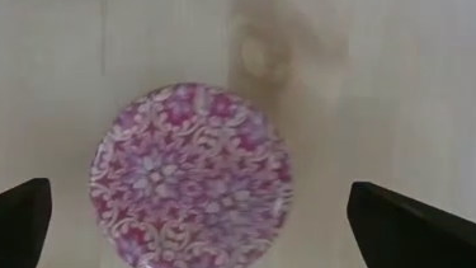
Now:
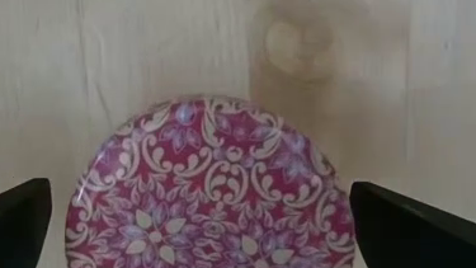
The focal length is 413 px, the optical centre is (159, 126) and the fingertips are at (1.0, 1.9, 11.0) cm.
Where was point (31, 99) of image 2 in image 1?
[62, 87]
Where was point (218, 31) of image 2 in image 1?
[207, 40]
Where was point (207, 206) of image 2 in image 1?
[193, 157]
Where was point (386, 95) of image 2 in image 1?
[326, 100]
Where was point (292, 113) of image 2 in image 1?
[257, 102]
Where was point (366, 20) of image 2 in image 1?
[316, 44]
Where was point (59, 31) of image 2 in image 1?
[86, 31]
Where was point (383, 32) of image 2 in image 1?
[328, 53]
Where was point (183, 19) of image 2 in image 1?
[181, 30]
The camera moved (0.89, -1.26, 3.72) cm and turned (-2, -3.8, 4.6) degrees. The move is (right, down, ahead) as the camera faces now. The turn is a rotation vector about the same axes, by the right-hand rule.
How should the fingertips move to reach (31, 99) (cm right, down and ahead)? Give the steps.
Match in image 1: (62, 87)
Lens distortion: small
With the camera's turn undone = (62, 87) rotated by (2, 3.8, -4.6) degrees = (87, 80)
Disparity in x = 87 - 31 = 56 px
Pixels from centre = 87 - 159 = -72 px
Depth = (focal length * move right - pixels from centre * move ahead) / disparity = (413 * 0.89 - (-72) * 3.72) / 56 = (367.57 - (-267.84)) / 56 = 635.41 / 56 = 11.3 cm
Right of the camera = (x - centre x) * depth / focal length = (31 - 159) * 11.3 / 413 = -3.5 cm
Down from the camera = (y - centre y) * depth / focal length = (99 - 126) * 11.3 / 413 = -0.7 cm
Offset = (right, down, depth) - fingertips = (-3.5, -0.7, 11.3) - (1.0, 1.9, 11.0) = (-4.5, -2.6, 0.3) cm
Between the fingers? no
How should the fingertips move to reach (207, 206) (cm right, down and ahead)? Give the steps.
Match in image 1: (193, 157)
Lens distortion: small
With the camera's turn undone = (193, 157) rotated by (2, 3.8, -4.6) degrees = (222, 139)
Disparity in y = 139 - 206 = -67 px
Pixels from centre = 139 - 126 = 13 px
Depth = (focal length * move down - pixels from centre * move ahead) / disparity = (413 * (-1.26) - 13 * 3.72) / (-67) = (-520.38 - 48.36) / (-67) = -568.74 / (-67) = 8.5 cm
Right of the camera = (x - centre x) * depth / focal length = (207 - 159) * 8.5 / 413 = 1.0 cm
Down from the camera = (y - centre y) * depth / focal length = (206 - 126) * 8.5 / 413 = 1.6 cm
Offset = (right, down, depth) - fingertips = (1.0, 1.6, 8.5) - (1.0, 1.9, 11.0) = (0.0, -0.3, -2.5) cm
Between the fingers? maybe
